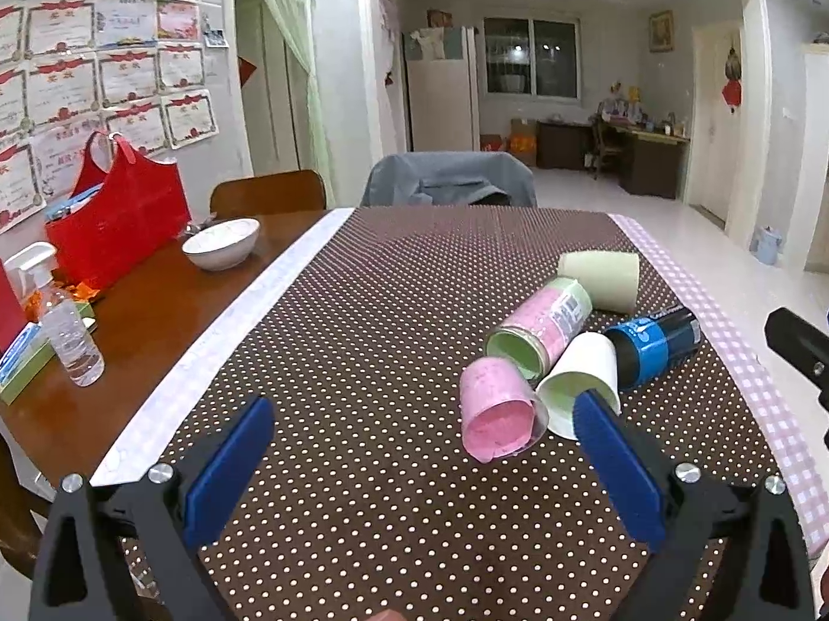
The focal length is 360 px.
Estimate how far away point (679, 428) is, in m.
0.27
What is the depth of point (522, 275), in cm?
54.1
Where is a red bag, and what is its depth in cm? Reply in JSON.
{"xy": [138, 212], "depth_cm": 70.1}
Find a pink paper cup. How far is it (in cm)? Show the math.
Position in the image: (502, 413)
Opposite edges: (461, 417), (535, 394)
Apparent span = √((535 - 461)² + (417 - 394)²) = 77 px
Real span ≈ 6.0 cm
Depth = focal length · real span / apparent span = 360 · 6.0 / 77 = 28.1 cm
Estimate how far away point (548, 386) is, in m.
0.29
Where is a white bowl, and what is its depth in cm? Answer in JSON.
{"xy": [206, 252], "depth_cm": 59.1}
